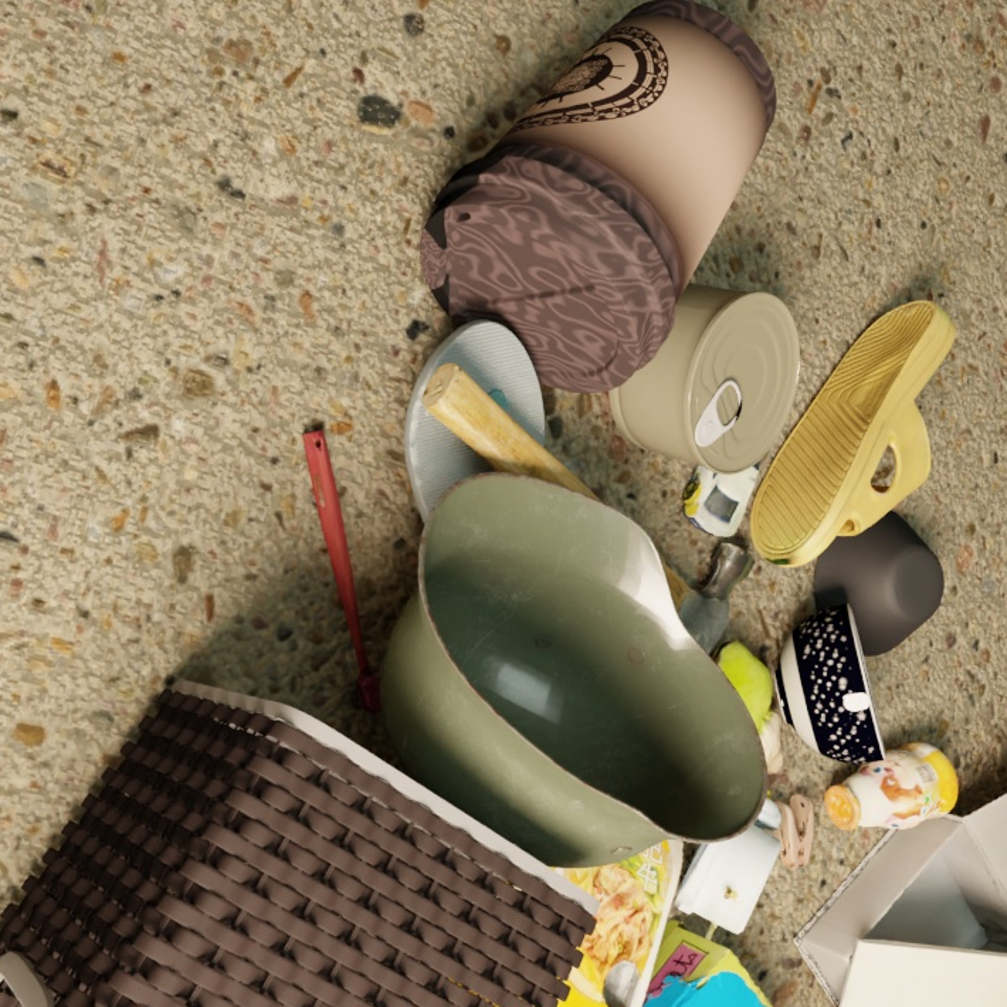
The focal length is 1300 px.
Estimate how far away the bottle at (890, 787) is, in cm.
104.1
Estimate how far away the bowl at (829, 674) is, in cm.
99.1
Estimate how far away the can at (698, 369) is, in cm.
91.9
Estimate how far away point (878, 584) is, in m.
1.022
